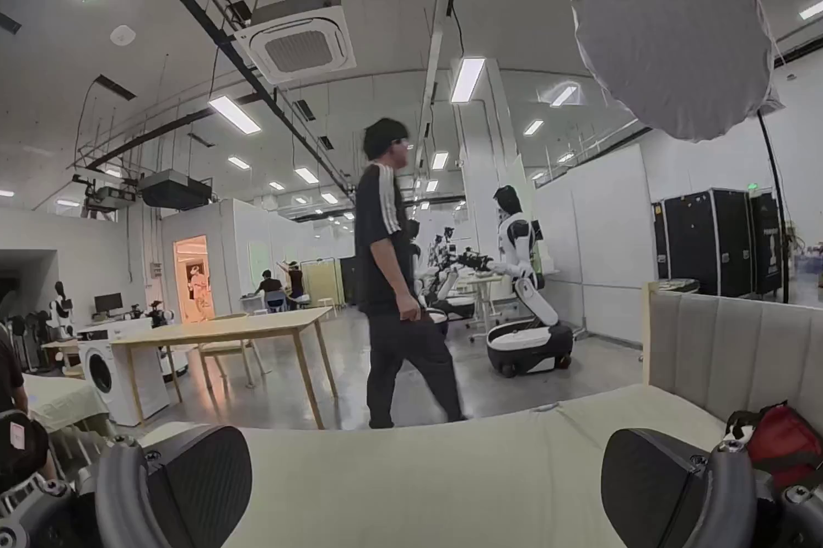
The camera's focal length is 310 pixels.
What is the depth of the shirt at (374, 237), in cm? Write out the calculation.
Actual size ~ 22.8 cm
Edges: (354, 239), (407, 236)
Apparent size = sqrt((407 - 354)**2 + (239 - 236)**2) = 53 px
Distance = focal length * actual size / apparent size = 310 * 22.8 / 53 = 133.4 cm
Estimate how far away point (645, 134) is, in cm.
604.5
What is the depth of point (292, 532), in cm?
49.1
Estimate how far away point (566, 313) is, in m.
3.391
